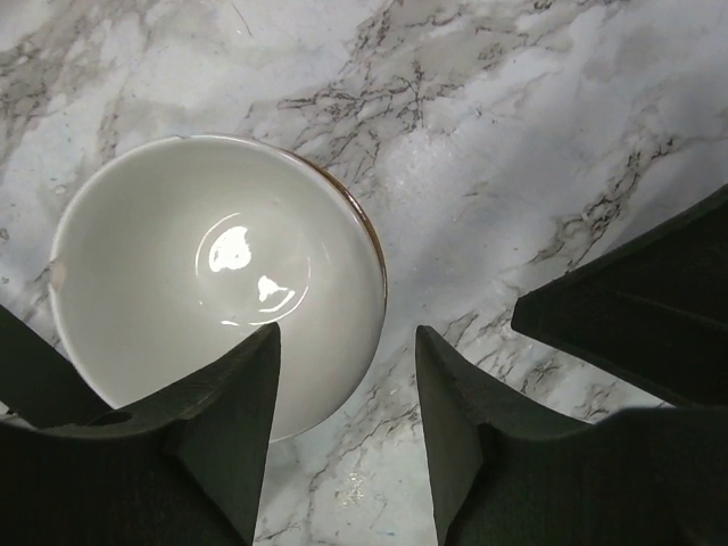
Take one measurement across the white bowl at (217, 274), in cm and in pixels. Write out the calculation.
True size ≈ 11.7 cm
Edge pixels: (53, 246), (383, 316)
Apparent size = √((383 - 53)² + (316 - 246)²) = 337 px
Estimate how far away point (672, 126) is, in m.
0.238
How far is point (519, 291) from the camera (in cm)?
24.4
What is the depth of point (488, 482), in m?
0.061
